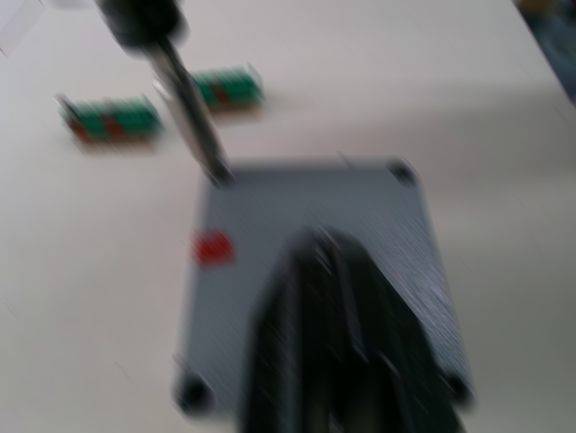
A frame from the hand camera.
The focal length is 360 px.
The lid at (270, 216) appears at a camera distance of 0.112 metres.
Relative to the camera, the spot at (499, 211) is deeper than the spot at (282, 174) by 0.062 metres.
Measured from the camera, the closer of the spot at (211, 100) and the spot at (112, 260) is the spot at (112, 260).
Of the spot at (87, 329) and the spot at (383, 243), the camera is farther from the spot at (87, 329).
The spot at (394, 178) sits 0.118 metres from the camera.
